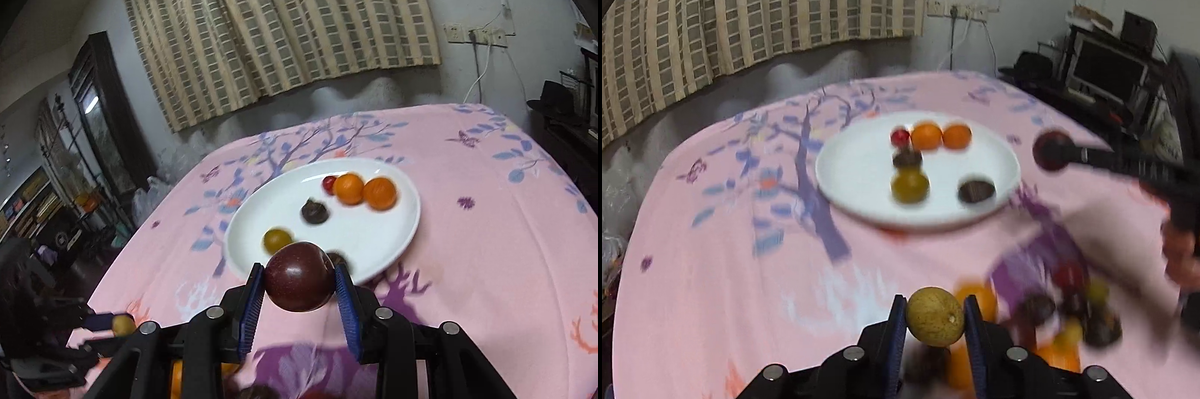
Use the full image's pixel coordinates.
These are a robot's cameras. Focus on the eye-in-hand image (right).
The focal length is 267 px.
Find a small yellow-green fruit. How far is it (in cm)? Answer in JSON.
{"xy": [935, 316], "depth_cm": 10.7}
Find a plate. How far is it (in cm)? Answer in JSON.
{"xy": [852, 178], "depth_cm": 31.5}
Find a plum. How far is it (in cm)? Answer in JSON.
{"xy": [1053, 151], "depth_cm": 18.1}
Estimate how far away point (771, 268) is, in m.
0.23
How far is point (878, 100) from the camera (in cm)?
48.6
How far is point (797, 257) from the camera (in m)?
0.24
